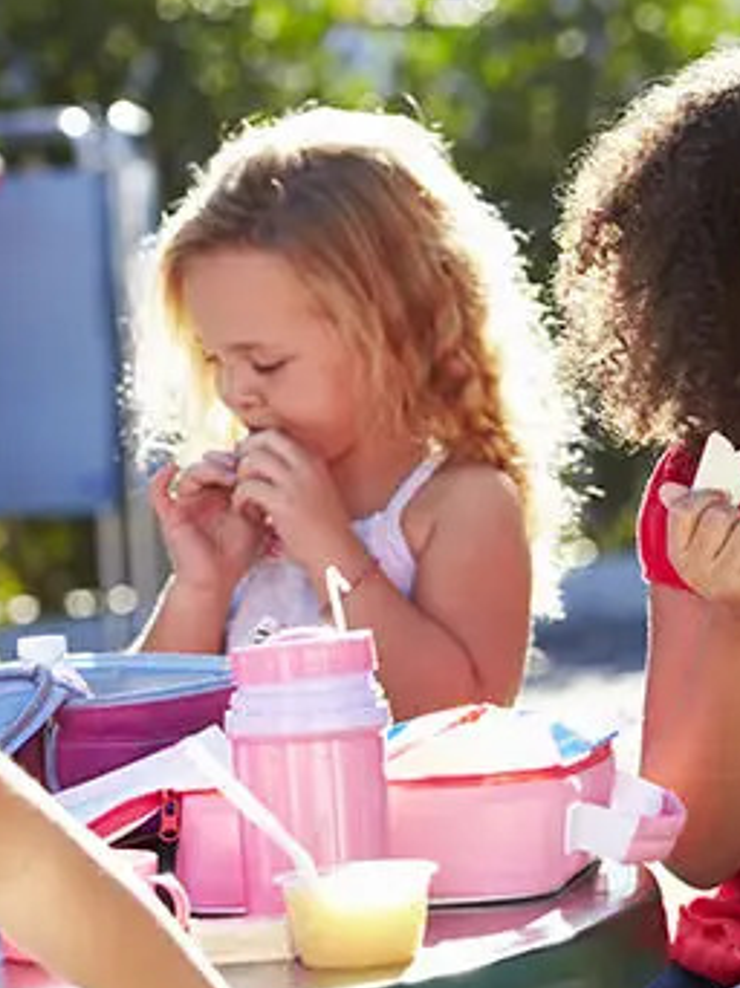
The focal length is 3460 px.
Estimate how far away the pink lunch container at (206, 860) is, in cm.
229.1
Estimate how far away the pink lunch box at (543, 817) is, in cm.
232.8
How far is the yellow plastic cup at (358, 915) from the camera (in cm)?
209.6
